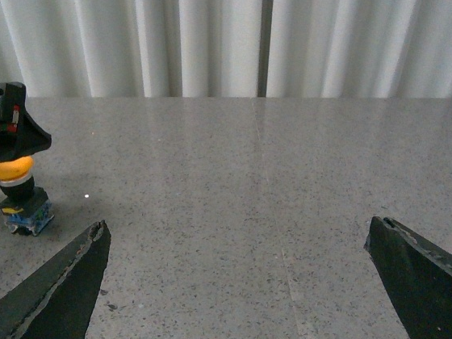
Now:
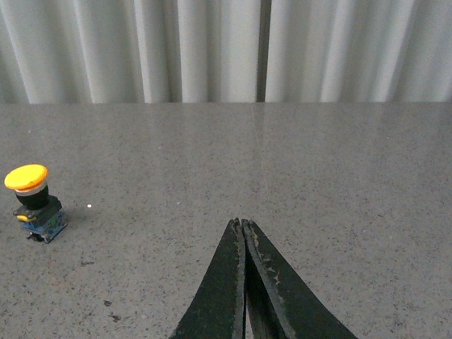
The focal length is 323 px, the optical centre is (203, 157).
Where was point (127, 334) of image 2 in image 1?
[123, 323]
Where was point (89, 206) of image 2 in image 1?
[86, 196]
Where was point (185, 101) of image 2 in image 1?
[185, 95]
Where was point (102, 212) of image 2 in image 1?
[99, 202]
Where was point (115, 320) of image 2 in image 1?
[111, 309]
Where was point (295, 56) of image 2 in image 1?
[297, 51]
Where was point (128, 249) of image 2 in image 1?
[126, 238]
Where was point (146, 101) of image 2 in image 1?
[146, 95]
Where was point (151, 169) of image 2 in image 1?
[150, 161]
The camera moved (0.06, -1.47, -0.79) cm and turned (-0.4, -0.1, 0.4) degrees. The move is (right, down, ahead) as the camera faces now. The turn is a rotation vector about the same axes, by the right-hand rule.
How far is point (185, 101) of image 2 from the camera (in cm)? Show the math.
Match in image 1: (185, 95)
Lens distortion: small
Corrected for the turn = (185, 95) rotated by (0.4, 0.1, -0.4) degrees = (185, 93)
Disparity in y = 93 - 101 = -8 px, too small to triangulate
Depth ~ 70.5 cm
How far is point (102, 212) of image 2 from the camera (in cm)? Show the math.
Match in image 1: (99, 202)
Lens distortion: small
Corrected for the turn = (99, 202) rotated by (0.4, 0.1, -0.4) degrees = (100, 200)
Disparity in y = 200 - 212 = -12 px
Pixels from centre = 200 - 157 = 43 px
Depth = (focal length * move down - pixels from centre * move ahead) / disparity = (323 * (-1.47) - 43 * (-0.79)) / (-12) = (-474.81 - (-33.97)) / (-12) = -440.84 / (-12) = 36.7 cm
